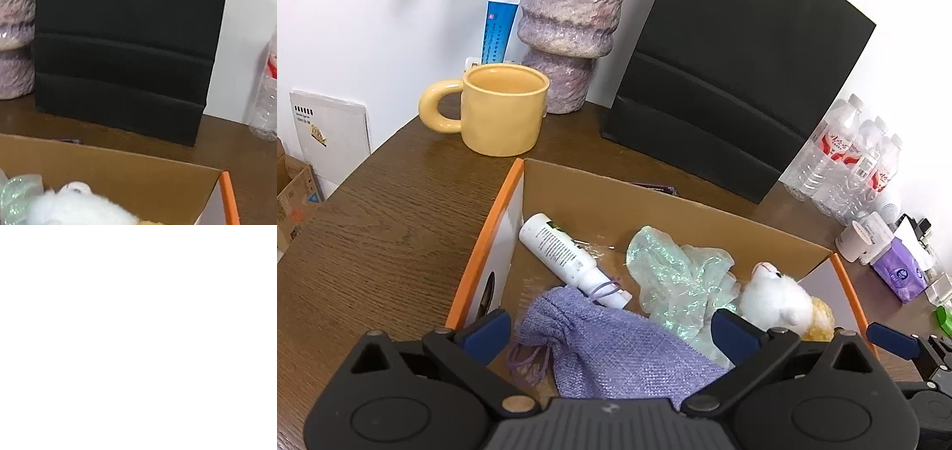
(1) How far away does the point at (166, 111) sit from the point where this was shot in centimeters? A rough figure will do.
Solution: That's 40 cm.
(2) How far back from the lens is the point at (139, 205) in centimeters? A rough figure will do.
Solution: 26 cm or so.
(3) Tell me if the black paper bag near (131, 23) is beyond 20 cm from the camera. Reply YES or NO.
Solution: YES
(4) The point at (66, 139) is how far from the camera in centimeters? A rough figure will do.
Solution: The point at (66, 139) sits about 38 cm away.
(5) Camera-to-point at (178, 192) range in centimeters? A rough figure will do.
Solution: It's about 25 cm away.
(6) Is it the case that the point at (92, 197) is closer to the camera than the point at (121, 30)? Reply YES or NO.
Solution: YES
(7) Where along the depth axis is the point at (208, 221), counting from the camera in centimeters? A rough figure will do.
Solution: 23 cm, roughly.
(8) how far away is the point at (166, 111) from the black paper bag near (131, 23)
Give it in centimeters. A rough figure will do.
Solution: Close to 13 cm.
